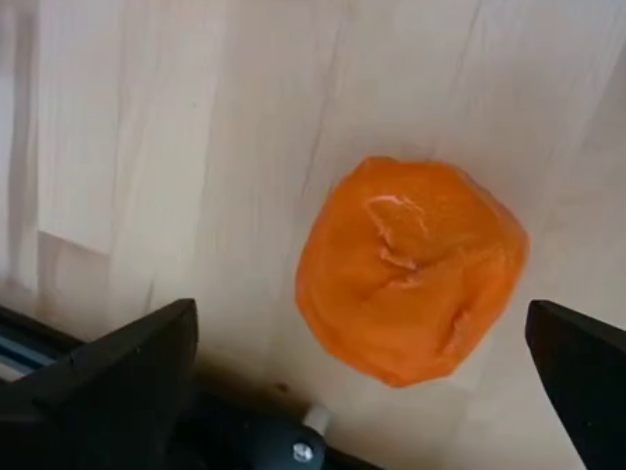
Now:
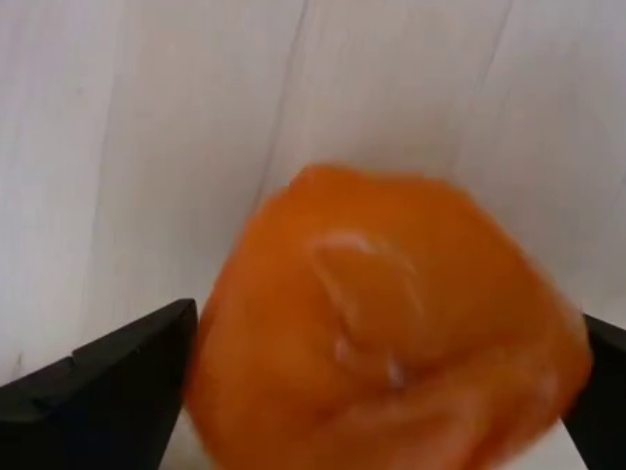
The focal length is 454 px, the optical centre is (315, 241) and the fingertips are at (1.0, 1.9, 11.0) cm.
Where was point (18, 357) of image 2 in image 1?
[151, 284]
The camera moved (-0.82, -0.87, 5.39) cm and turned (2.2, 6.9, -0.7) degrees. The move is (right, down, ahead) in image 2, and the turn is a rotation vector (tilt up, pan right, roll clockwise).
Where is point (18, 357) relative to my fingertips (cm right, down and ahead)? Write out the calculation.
Same point in image 1: (151, 284)
Lens distortion: small
Corrected for the turn = (151, 284) rotated by (-2.2, -6.9, 0.7) degrees = (84, 302)
Disparity in x = 84 − 18 = 66 px
Pixels from centre = 84 − 315 = -231 px
Depth = (focal length × move right − pixels from centre × move ahead) / disparity = (454 × (-0.82) − (-231) × 5.39) / 66 = (-372.28 − (-1245.09)) / 66 = 872.81 / 66 = 13.2 cm
Right of the camera = (x − centre x) × depth / focal length = (18 − 315) × 13.2 / 454 = -8.6 cm
Down from the camera = (y − centre y) × depth / focal length = (357 − 241) × 13.2 / 454 = 3.4 cm
Offset = (right, down, depth) − fingertips = (-8.6, 3.4, 13.2) − (1.0, 1.9, 11.0) = (-9.6, 1.5, 2.2) cm
Would closing now pinch that exact spot? no
